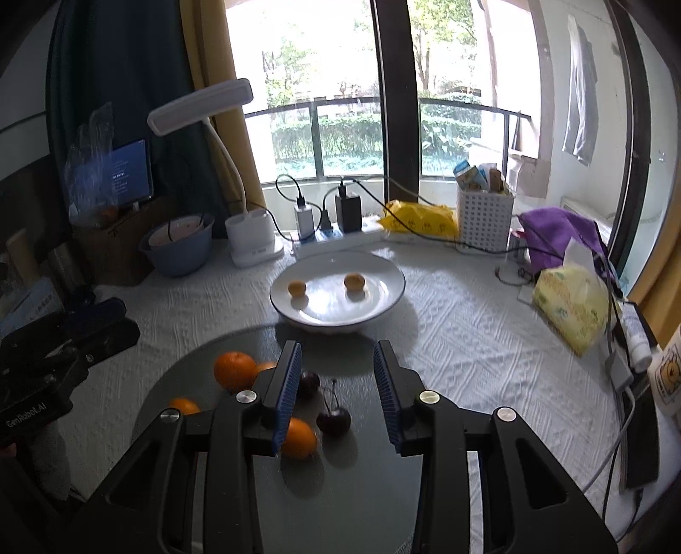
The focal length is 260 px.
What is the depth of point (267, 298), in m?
0.377
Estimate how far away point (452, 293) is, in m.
0.342
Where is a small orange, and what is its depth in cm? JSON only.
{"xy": [298, 438], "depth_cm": 17.1}
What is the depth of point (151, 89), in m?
0.372
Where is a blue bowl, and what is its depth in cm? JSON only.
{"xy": [179, 255], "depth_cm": 40.5}
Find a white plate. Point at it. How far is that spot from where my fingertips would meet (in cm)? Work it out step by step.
Where the fingertips would meet: at (338, 350), depth ≈ 12.9 cm
White plate: at (384, 293), depth ≈ 34.5 cm
Forward = object depth − fingertip depth = 34.5 − 12.9 = 21.6 cm
Right of the fingertips ≈ 6.2 cm
Down from the fingertips ≈ -1.6 cm
Total distance = √(forward² + right² + down²) = √(21.6² + 6.2² + (-1.6)²) = 22.5 cm
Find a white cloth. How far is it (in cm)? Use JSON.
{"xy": [467, 340], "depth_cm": 27.0}
